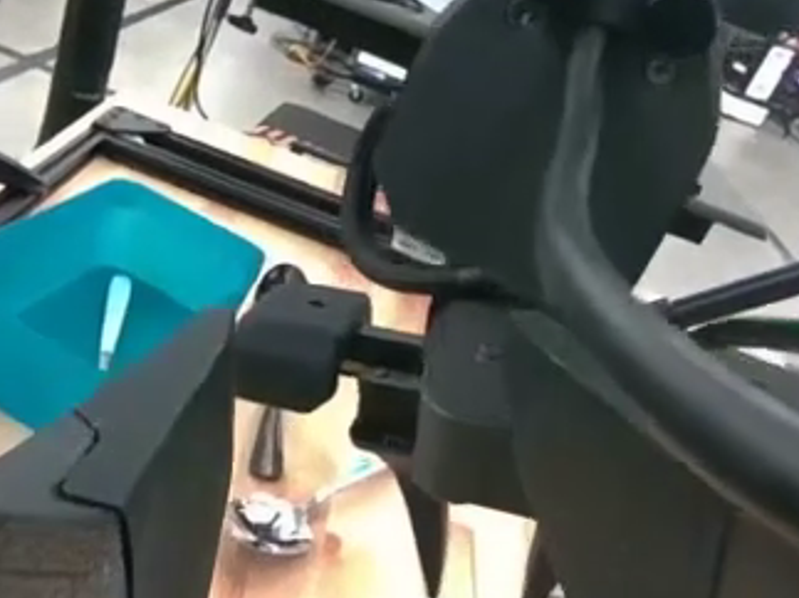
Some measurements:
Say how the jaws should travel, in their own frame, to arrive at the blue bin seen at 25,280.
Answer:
0.184 m left; 0.163 m down; 0.361 m forward.
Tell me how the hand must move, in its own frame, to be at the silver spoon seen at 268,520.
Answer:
0.027 m left; 0.235 m down; 0.230 m forward.
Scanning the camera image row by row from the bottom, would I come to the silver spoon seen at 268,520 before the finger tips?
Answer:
Yes.
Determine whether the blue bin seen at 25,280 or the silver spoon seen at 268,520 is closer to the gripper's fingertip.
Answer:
The silver spoon.
